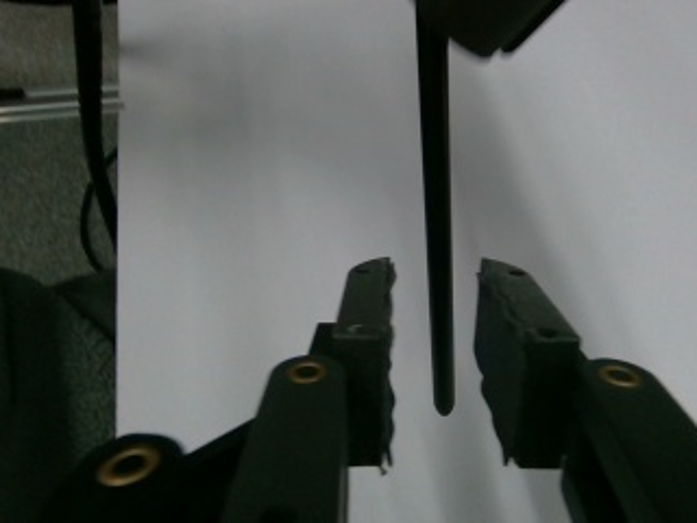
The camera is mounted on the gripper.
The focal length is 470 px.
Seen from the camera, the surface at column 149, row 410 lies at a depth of sixteen centimetres.
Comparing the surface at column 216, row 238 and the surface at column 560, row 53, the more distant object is the surface at column 560, row 53.
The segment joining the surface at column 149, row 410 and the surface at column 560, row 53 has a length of twenty-five centimetres.
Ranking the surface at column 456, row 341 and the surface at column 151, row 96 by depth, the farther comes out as the surface at column 151, row 96.
